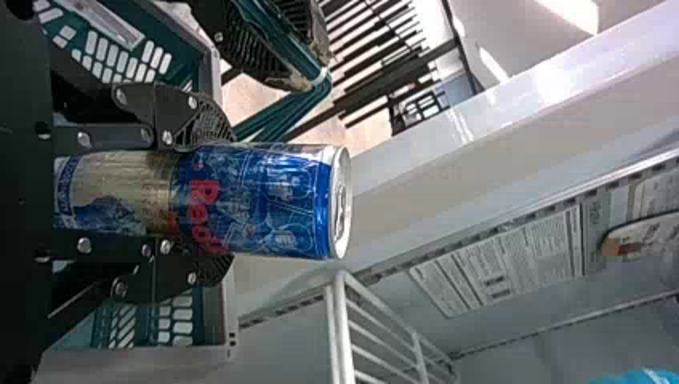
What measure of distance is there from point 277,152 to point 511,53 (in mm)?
1186

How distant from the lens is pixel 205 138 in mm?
164

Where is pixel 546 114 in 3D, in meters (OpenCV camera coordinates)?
(0.114, -0.043, 0.196)

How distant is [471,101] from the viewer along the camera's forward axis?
21.5cm

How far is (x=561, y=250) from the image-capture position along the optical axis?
0.989ft

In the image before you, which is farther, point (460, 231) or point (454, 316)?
point (454, 316)

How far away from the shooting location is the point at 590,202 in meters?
0.254

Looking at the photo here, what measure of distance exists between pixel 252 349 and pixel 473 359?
1.015 feet

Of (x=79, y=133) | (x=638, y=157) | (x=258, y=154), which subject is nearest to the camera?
(x=79, y=133)

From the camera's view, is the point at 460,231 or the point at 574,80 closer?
the point at 574,80

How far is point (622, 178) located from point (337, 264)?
21.2cm

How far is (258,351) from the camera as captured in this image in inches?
15.27

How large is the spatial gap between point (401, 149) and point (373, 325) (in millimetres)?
177

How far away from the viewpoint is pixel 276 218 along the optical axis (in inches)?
5.11

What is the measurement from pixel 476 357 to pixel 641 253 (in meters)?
0.261

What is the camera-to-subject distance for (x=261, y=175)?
0.133 metres

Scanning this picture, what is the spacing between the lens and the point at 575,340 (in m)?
0.448

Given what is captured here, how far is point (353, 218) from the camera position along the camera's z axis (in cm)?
24.3

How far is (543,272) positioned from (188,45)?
407 millimetres

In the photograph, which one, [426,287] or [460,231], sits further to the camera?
[426,287]

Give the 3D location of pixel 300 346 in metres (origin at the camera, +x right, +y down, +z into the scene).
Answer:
(-0.050, 0.176, 0.390)

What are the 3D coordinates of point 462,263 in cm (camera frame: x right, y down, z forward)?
(10.1, 6.3, 29.9)

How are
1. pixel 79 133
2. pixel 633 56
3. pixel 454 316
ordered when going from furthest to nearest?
pixel 454 316 → pixel 633 56 → pixel 79 133
